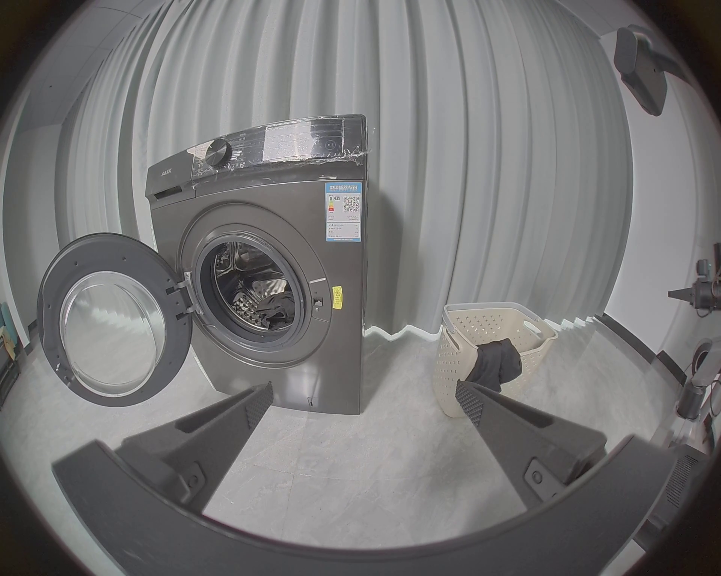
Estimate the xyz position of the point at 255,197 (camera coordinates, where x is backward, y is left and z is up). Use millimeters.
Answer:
(-341, 209, 178)

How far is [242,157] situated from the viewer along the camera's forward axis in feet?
0.992

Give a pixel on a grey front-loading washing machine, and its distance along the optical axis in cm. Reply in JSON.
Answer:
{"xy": [346, 359], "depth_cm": 49.6}

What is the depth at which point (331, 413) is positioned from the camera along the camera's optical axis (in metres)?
0.622

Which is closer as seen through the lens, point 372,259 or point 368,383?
point 368,383

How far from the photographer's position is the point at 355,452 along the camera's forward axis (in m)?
0.502

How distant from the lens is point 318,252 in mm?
385

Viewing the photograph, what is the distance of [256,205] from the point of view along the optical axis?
0.349 meters

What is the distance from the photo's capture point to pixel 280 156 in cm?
30.1

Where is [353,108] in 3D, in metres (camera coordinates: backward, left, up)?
(-0.629, 0.027, 0.733)

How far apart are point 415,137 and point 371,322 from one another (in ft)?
3.081

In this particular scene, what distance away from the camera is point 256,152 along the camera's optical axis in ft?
0.984

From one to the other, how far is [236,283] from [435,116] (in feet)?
3.782

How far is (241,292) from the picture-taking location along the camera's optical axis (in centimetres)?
76.0

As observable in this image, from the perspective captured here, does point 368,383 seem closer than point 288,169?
No

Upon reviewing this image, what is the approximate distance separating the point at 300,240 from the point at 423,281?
0.776 metres

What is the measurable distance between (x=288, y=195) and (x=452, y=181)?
750 mm

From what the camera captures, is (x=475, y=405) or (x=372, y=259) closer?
(x=475, y=405)
